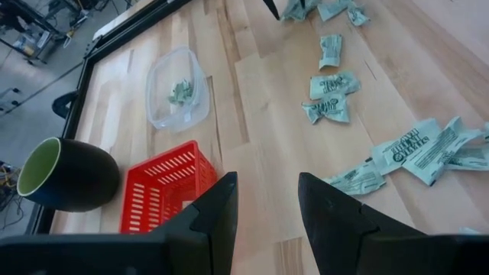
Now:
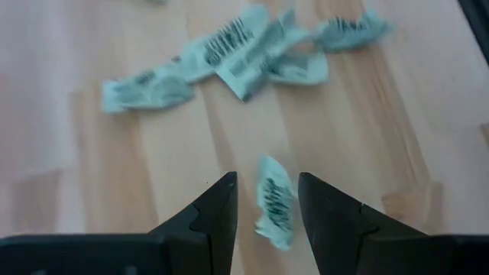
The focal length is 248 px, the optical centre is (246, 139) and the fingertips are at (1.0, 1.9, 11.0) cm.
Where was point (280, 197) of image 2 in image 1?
out of view
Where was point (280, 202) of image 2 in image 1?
out of view
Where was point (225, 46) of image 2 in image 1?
[407, 149]
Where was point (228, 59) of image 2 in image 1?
[411, 157]
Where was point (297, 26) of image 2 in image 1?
[466, 128]
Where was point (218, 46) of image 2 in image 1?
[402, 149]
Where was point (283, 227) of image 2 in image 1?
out of view
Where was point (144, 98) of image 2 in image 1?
[353, 188]
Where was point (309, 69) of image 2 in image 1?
[485, 158]
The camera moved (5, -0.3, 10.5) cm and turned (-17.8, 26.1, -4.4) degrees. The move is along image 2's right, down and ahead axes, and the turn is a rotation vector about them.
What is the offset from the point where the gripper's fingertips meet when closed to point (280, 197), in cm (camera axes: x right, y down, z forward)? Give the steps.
In image 1: out of view, so can't triangulate
Depth by eye ~ 14.3 cm
Right of the camera = (x - centre x) * depth / focal length = (280 - 246) * 14.3 / 248 = 2.0 cm
Down from the camera = (y - centre y) * depth / focal length = (197 - 139) * 14.3 / 248 = 3.3 cm
From the fingertips = (right, down, depth) - fingertips = (2.0, 3.3, 14.3) - (1.0, 1.9, 11.0) = (1.0, 1.4, 3.3) cm
Would the fingertips close on that exact spot? no
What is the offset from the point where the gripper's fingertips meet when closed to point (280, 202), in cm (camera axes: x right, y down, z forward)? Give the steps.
In image 1: out of view, so can't triangulate
Depth by eye ~ 14.2 cm
Right of the camera = (x - centre x) * depth / focal length = (280 - 246) * 14.2 / 248 = 1.9 cm
Down from the camera = (y - centre y) * depth / focal length = (202 - 139) * 14.2 / 248 = 3.6 cm
From the fingertips = (right, down, depth) - fingertips = (1.9, 3.6, 14.2) - (1.0, 1.9, 11.0) = (0.9, 1.7, 3.2) cm
Would the fingertips close on that exact spot? no
